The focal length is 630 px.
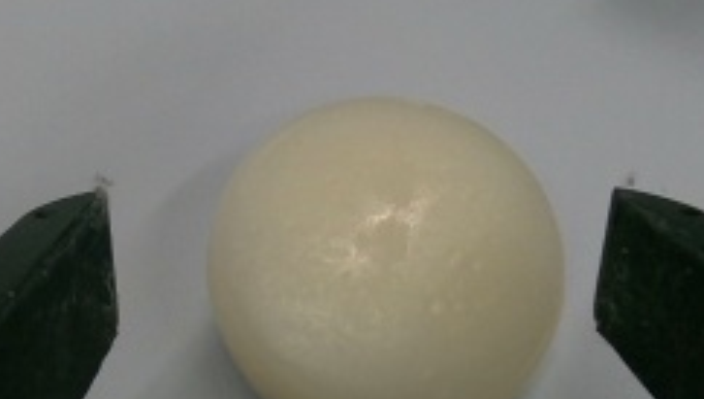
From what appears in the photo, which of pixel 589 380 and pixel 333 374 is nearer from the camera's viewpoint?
pixel 333 374

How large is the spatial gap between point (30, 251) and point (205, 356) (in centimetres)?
6.5

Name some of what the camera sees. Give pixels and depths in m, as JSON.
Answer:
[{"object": "ball", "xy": [385, 272], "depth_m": 0.109}]

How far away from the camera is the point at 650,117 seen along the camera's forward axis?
179mm

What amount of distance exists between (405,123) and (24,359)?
82 millimetres

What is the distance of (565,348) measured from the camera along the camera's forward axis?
14.4 cm

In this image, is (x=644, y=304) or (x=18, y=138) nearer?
(x=644, y=304)

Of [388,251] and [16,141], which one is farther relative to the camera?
[16,141]

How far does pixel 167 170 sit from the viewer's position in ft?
0.511

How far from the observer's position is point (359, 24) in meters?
0.186

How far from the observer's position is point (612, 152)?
17.1cm

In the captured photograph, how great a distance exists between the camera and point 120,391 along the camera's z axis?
12.8cm

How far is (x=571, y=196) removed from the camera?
0.537 feet

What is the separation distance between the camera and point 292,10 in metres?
0.187

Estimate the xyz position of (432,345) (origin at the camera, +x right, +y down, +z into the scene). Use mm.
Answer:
(13, 24, 105)

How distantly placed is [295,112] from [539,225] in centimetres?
7.6

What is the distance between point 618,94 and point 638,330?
0.349ft

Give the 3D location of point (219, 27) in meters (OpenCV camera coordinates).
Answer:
(-0.039, -0.050, 0.181)
